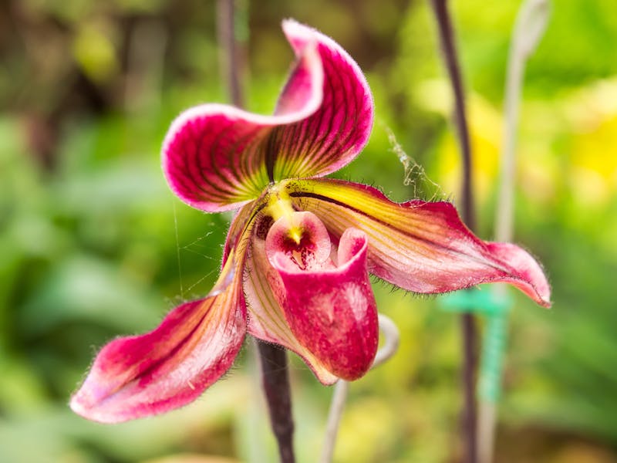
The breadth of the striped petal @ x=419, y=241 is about 16 mm.
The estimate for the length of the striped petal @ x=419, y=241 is 53 mm.
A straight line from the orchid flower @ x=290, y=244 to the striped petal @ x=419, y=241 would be 24 mm long.
